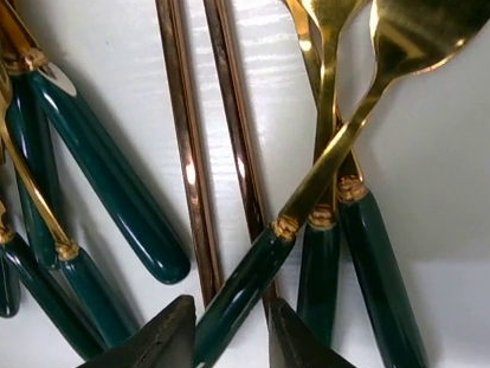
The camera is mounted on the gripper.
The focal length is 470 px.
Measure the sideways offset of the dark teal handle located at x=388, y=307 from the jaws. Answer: 5.0 cm to the right
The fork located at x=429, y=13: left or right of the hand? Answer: right
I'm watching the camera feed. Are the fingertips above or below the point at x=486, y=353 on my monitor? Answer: above
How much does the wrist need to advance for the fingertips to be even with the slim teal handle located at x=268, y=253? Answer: ~0.9 cm
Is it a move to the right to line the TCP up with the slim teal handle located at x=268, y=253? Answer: yep
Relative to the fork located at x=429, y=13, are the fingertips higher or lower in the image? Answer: lower
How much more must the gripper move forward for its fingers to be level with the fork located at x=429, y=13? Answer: ~2.1 cm
